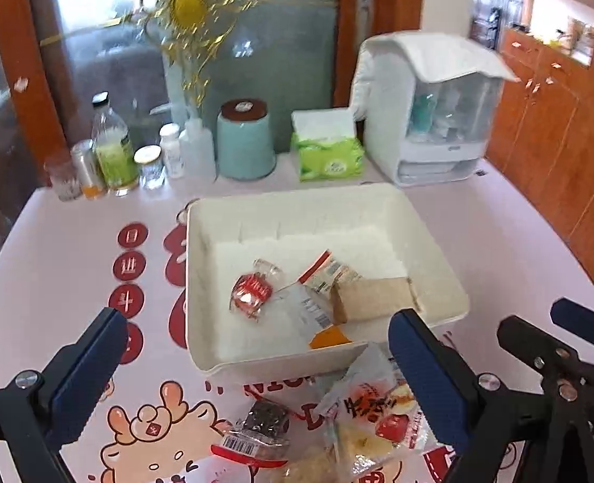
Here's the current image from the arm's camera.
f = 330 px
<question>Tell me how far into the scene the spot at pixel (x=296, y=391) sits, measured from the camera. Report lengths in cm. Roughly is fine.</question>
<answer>35 centimetres</answer>
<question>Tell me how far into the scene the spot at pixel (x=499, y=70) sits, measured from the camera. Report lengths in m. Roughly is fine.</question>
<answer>0.48 metres</answer>
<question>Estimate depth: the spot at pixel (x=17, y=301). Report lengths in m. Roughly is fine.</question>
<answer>0.37 metres</answer>
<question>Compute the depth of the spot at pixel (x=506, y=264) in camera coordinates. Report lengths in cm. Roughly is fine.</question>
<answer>50 centimetres</answer>
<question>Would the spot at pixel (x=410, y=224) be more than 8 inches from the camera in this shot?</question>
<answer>yes</answer>
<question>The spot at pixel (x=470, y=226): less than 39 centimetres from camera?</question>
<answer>no</answer>
